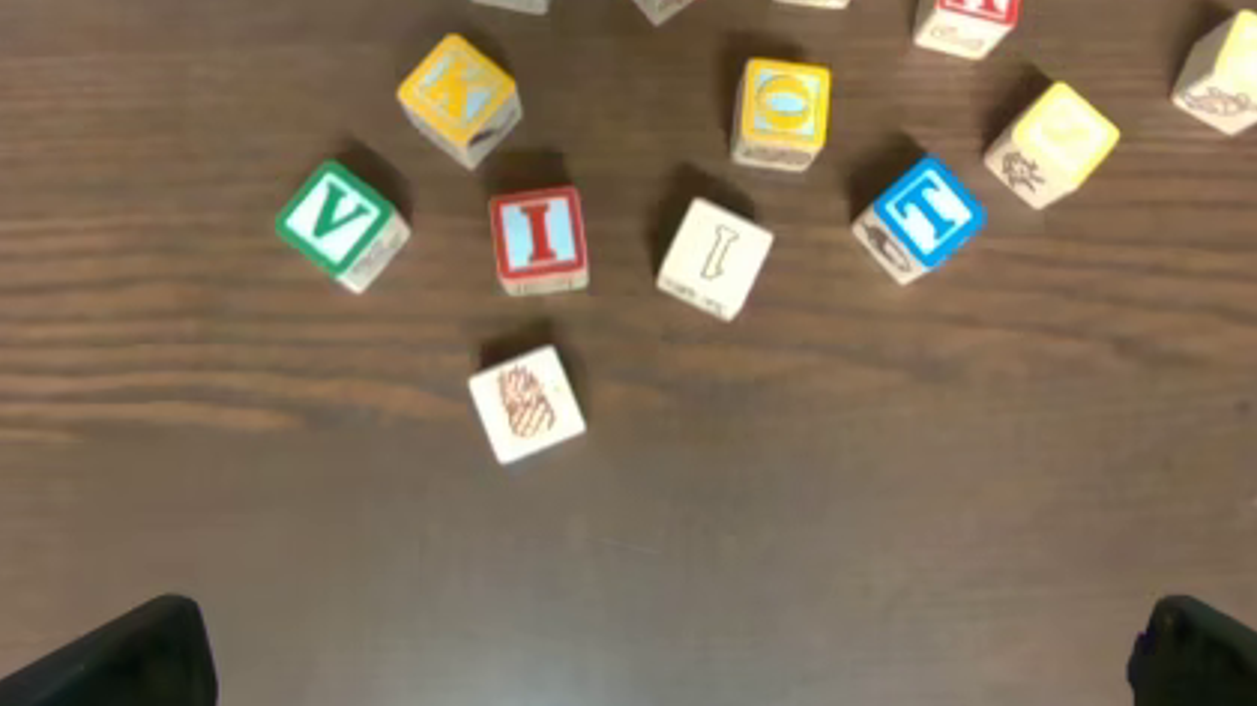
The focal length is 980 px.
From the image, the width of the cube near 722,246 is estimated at 3.2cm.
